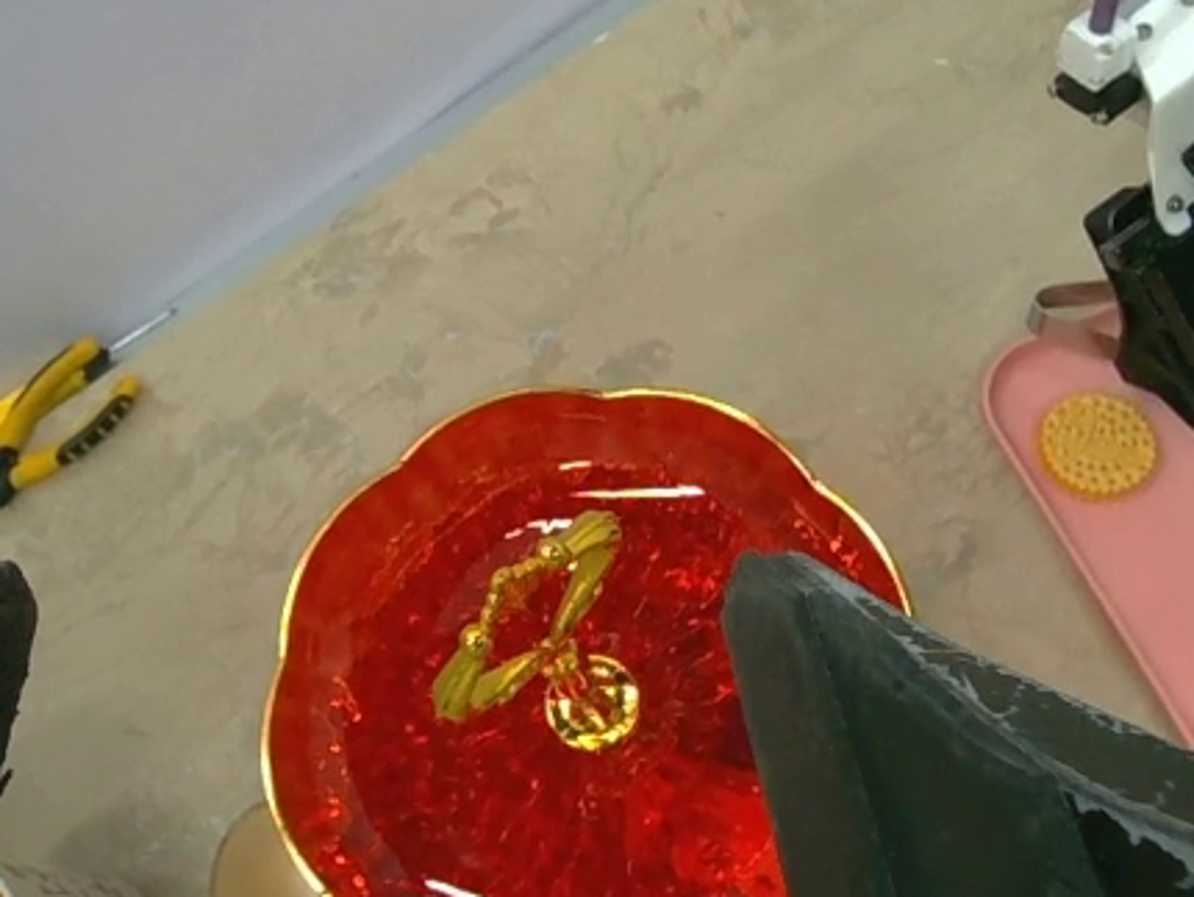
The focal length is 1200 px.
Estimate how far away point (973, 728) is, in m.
0.091
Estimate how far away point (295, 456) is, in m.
0.614
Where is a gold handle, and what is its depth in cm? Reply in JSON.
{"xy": [587, 684], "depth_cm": 30.5}
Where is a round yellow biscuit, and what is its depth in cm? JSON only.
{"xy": [1103, 451], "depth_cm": 51.7}
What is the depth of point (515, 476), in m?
0.319
